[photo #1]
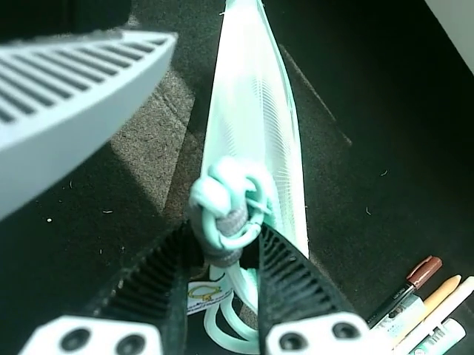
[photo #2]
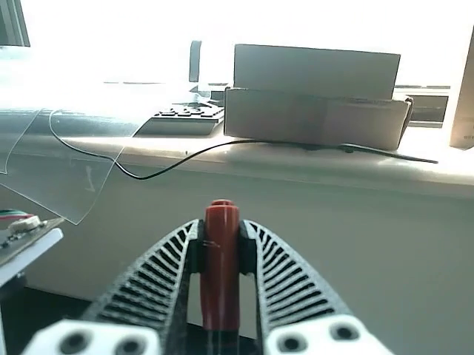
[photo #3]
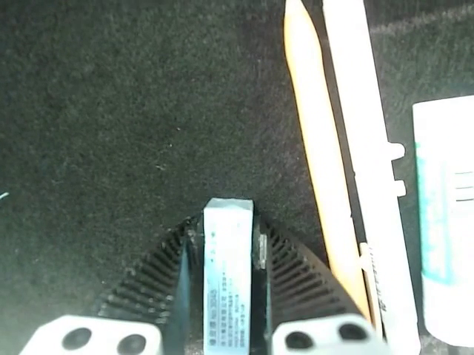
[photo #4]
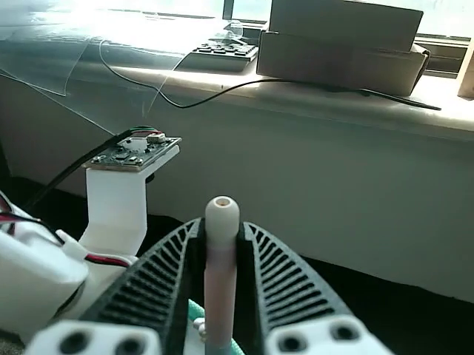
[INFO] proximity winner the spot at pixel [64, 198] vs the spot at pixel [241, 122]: spot at pixel [241, 122]
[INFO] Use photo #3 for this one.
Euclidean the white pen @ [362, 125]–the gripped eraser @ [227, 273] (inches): 2.6
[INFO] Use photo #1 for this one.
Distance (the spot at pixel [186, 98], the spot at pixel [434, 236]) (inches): 11.7
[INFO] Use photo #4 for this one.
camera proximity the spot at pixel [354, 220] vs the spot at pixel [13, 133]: spot at pixel [354, 220]
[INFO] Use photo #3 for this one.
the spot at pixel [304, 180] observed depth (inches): 4.7
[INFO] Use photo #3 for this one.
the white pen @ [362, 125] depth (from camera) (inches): 4.3
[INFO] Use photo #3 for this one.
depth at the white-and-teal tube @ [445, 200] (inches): 4.5
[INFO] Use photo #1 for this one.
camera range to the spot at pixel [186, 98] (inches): 12.4
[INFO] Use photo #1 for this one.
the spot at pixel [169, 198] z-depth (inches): 11.9
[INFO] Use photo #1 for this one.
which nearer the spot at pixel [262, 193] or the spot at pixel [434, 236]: spot at pixel [262, 193]
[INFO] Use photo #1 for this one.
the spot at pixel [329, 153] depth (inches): 13.5
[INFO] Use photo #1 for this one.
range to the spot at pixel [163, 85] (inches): 12.2
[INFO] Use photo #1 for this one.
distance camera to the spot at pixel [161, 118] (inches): 12.1
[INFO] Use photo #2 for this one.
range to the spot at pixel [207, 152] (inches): 14.0
